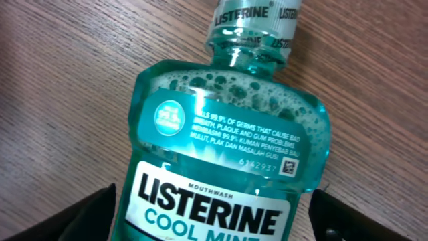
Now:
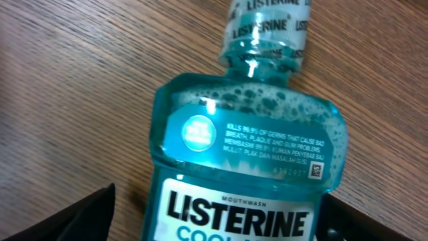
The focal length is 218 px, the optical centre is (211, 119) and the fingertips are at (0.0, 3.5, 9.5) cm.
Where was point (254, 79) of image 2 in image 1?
[233, 68]
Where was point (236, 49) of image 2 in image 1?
[217, 37]
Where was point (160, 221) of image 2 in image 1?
[132, 202]
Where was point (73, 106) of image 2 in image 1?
[69, 92]
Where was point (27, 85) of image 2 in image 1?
[31, 71]
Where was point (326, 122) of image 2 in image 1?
[300, 117]
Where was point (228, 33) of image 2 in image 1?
[212, 21]
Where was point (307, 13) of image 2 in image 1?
[296, 0]
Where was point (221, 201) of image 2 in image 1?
[187, 188]
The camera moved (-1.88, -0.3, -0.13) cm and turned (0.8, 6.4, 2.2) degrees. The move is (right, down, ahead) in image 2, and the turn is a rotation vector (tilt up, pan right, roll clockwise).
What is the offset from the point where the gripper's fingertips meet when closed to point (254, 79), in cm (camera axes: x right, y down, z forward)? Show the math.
In image 1: (233, 68)
Lens distortion: small
With the camera's turn undone = (233, 68) rotated by (-0.8, -6.4, -2.2) degrees = (207, 71)
Disparity in x = 207 - 254 = -47 px
Pixels from centre = 207 - 211 = -4 px
Depth = (focal length * move right - pixels from centre * move ahead) / disparity = (218 * (-1.88) - (-4) * (-0.13)) / (-47) = (-409.84 - 0.52) / (-47) = -410.36 / (-47) = 8.7 cm
Right of the camera = (x - centre x) * depth / focal length = (254 - 211) * 8.7 / 218 = 1.7 cm
Down from the camera = (y - centre y) * depth / focal length = (79 - 119) * 8.7 / 218 = -1.6 cm
Offset = (right, down, depth) - fingertips = (1.7, -1.6, 8.7) - (0.0, 3.5, 9.5) = (1.7, -5.1, -0.8) cm
Is that point where the fingertips would close? no
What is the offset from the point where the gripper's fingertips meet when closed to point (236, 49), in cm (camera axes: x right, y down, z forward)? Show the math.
In image 1: (217, 37)
Lens distortion: small
With the camera's turn undone = (217, 37) rotated by (-0.8, -6.4, -2.2) degrees = (190, 40)
Disparity in x = 190 - 236 = -46 px
Pixels from centre = 190 - 211 = -21 px
Depth = (focal length * move right - pixels from centre * move ahead) / disparity = (218 * (-1.88) - (-21) * (-0.13)) / (-46) = (-409.84 - 2.73) / (-46) = -412.57 / (-46) = 9.0 cm
Right of the camera = (x - centre x) * depth / focal length = (236 - 211) * 9.0 / 218 = 1.0 cm
Down from the camera = (y - centre y) * depth / focal length = (49 - 119) * 9.0 / 218 = -2.9 cm
Offset = (right, down, depth) - fingertips = (1.0, -2.9, 9.0) - (0.0, 3.5, 9.5) = (1.0, -6.4, -0.5) cm
Is that point where the fingertips would close? no
